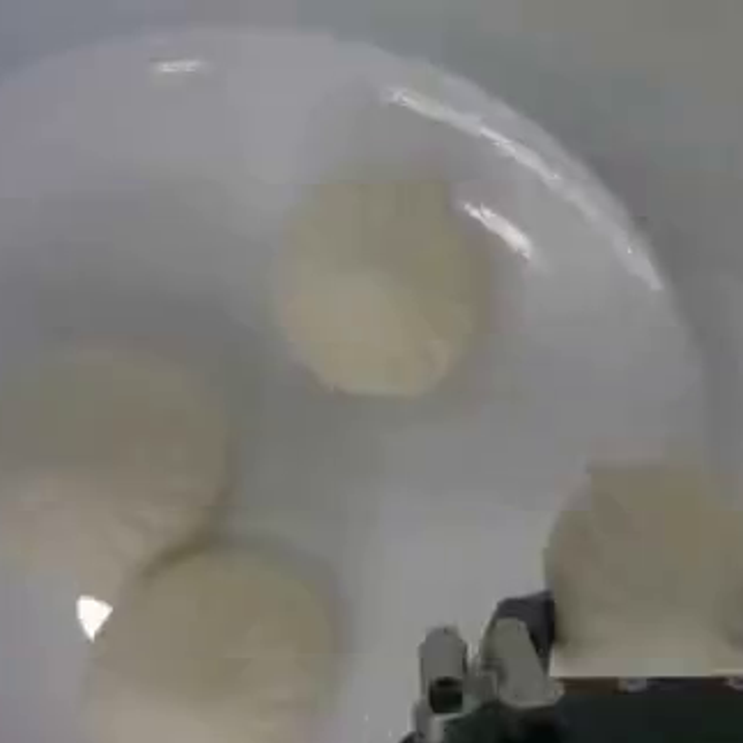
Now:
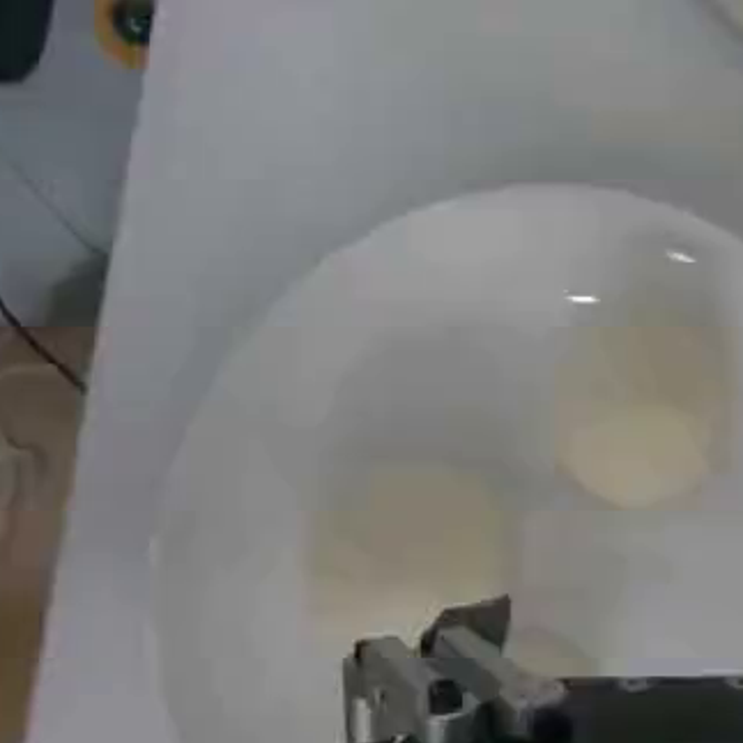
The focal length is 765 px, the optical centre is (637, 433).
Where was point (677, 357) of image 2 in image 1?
[424, 231]
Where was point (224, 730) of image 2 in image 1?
out of view
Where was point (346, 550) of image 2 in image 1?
[13, 446]
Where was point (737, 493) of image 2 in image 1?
[501, 389]
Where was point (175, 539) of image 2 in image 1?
out of view
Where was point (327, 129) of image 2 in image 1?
out of view
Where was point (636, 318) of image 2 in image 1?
[371, 184]
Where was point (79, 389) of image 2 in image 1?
out of view
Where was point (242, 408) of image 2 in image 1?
out of view
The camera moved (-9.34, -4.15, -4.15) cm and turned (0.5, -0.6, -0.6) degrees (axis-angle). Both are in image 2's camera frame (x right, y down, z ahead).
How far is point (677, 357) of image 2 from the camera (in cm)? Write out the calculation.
Match in image 1: (424, 231)
Lens distortion: small
With the camera's turn undone = (424, 231) rotated by (-0.5, 0.6, 0.6) degrees = (435, 237)
Disparity in x = 435 − 677 = -242 px
Pixels from centre = 435 − 637 = -202 px
Depth = (focal length × move right − pixels from centre × move ahead) / disparity = (765 × (-9.34) − (-202) × (-4.15)) / (-242) = (-7145.1 − 838.3) / (-242) = -7983.4 / (-242) = 33.0 cm
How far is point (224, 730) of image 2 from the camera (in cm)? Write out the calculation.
Match in image 1: out of view, so can't triangulate
Estimated depth ≈ 27.9 cm
